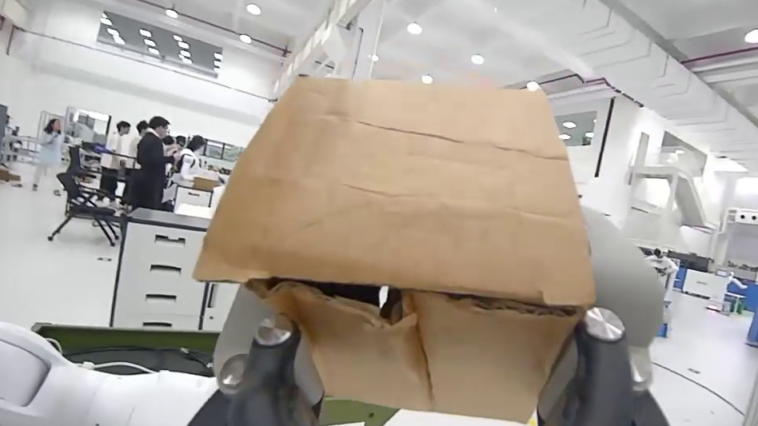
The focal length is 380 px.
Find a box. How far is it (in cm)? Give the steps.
Position in the image: (440, 193)
Edges: (211, 221), (590, 263)
Span in the image = √((590 − 211)² + (263 − 221)²) = 381 px
Actual span ≈ 8.1 cm
Depth = focal length × actual span / span in the image = 380 × 8.1 / 381 = 8.1 cm
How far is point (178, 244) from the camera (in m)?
1.746
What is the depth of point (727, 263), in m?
6.560
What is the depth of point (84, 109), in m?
6.405
